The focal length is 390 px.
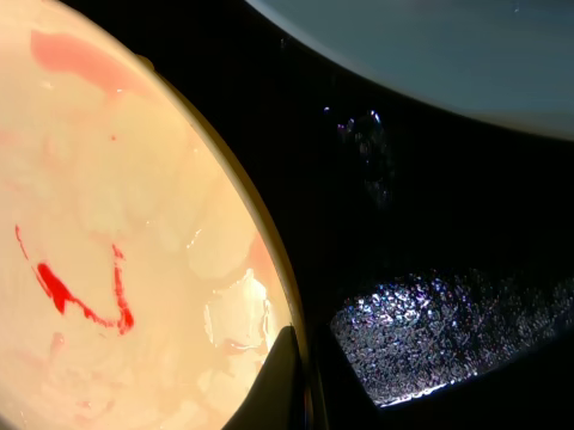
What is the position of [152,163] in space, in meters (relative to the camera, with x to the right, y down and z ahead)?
(-0.033, -0.013, 0.096)

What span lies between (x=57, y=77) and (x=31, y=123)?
0.016 m

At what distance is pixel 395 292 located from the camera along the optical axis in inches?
3.70

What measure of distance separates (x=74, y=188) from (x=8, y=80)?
33mm

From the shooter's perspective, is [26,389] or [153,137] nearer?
[153,137]

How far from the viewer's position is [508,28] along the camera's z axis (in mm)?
66

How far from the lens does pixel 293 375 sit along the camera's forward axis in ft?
0.226

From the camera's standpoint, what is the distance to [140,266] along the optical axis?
0.105 m

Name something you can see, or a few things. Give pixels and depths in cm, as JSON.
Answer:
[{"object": "yellow plate", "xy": [73, 239], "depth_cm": 11.1}]

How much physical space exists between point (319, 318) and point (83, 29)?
0.092 metres

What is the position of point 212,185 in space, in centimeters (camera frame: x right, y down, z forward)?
(-1.8, -0.7, 9.2)

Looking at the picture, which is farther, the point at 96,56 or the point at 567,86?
the point at 96,56

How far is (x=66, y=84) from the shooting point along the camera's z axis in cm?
9.9

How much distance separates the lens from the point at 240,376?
102 mm

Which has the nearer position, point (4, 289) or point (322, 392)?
point (322, 392)

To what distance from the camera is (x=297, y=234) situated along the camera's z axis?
0.095 m

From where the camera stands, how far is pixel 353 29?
0.244ft

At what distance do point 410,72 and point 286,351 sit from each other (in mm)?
60
